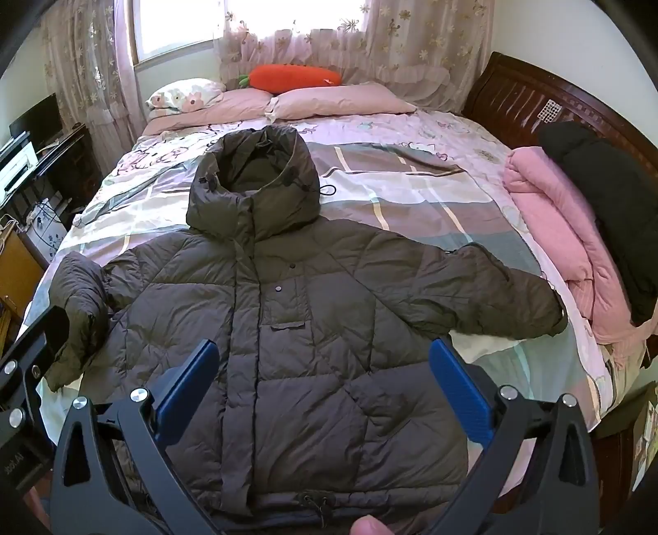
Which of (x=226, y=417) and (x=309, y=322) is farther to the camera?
(x=309, y=322)

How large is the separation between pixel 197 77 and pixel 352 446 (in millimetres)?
1695

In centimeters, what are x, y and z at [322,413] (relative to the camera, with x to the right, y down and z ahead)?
(-0.4, 17.6, 27.3)

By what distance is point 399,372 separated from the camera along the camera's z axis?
316 millimetres

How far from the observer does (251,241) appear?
1.465ft

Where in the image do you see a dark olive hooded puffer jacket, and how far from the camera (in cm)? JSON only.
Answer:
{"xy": [312, 321], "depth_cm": 37.3}

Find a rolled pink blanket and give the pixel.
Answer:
(576, 246)

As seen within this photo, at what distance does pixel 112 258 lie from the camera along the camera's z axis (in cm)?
43.7

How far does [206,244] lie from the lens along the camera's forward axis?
0.444 meters

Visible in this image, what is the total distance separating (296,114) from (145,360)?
1.017 meters

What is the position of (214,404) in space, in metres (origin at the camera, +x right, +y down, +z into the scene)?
(-0.146, 0.177, 0.274)

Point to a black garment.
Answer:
(608, 197)

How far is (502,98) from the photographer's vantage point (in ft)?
3.035

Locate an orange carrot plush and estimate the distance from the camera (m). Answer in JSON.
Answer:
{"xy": [294, 76], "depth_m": 1.012}

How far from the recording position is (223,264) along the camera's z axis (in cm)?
42.9

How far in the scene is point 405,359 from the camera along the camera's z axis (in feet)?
1.073

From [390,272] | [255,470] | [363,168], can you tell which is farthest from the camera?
[363,168]

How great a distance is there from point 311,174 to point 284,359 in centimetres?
35.2

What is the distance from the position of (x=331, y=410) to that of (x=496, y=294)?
0.311m

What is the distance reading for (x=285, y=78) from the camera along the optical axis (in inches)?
39.75

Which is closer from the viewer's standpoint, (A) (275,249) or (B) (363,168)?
(A) (275,249)

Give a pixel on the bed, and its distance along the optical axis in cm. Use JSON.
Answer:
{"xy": [411, 197], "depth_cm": 59.2}
